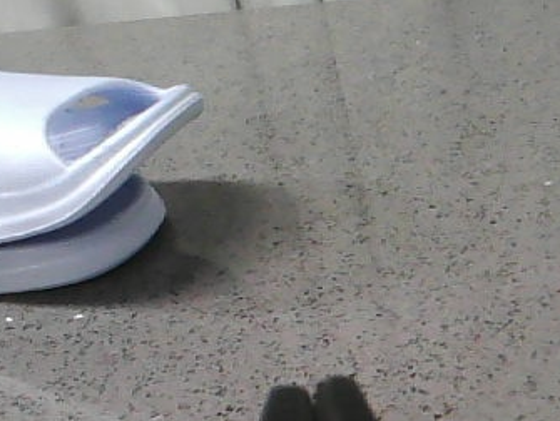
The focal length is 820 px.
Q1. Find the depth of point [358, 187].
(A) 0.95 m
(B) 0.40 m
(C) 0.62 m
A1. B

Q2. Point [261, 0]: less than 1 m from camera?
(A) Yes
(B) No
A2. A

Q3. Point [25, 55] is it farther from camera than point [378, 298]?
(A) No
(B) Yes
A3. B

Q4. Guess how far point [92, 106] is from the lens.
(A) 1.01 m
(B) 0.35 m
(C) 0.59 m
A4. B

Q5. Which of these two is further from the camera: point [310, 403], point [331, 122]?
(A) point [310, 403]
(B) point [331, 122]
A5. B

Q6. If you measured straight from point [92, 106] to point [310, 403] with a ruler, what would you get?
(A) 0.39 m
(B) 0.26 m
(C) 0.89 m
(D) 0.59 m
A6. B

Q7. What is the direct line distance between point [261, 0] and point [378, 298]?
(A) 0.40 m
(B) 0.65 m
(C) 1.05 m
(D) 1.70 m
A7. A

